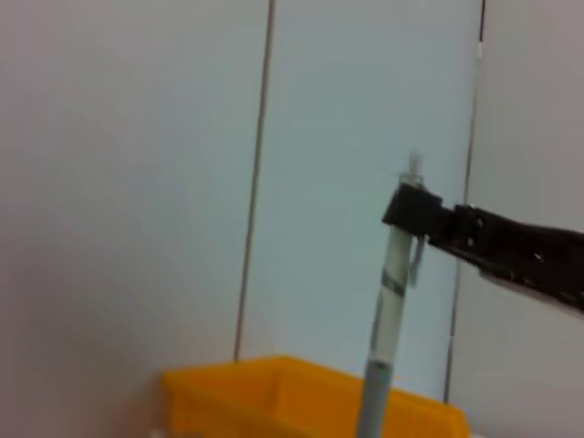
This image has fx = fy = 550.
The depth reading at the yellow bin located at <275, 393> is 51 centimetres.
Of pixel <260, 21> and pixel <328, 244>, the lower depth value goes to pixel <260, 21>.
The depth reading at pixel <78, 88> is 38 centimetres.
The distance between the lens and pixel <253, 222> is 50 centimetres.
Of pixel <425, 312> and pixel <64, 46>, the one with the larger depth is pixel <425, 312>.
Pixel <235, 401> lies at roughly 38 centimetres from the camera.
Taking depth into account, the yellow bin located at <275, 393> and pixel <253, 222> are 16 centimetres apart.
